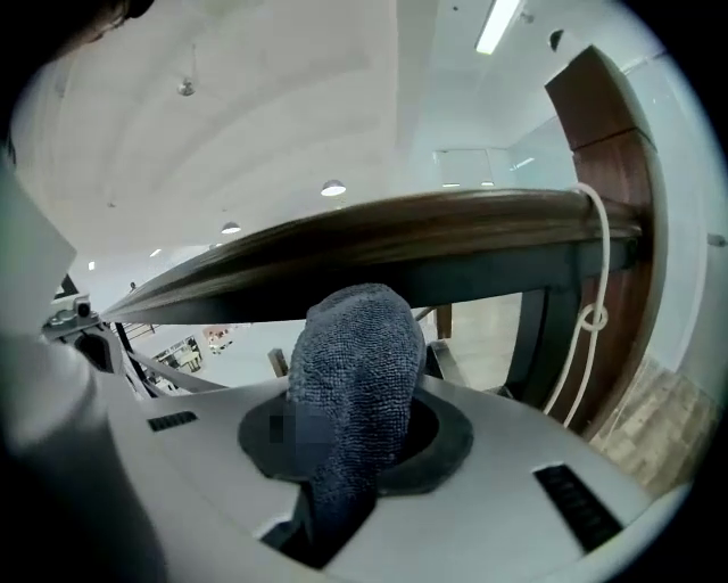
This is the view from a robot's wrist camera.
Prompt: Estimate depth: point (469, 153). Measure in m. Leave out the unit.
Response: 1.95

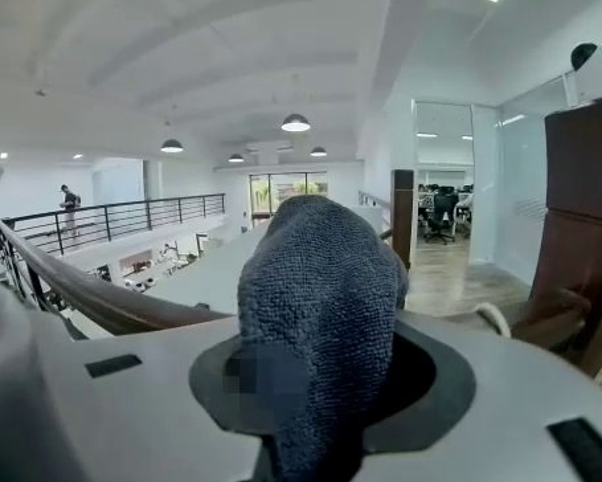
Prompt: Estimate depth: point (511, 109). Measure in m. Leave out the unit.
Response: 1.30

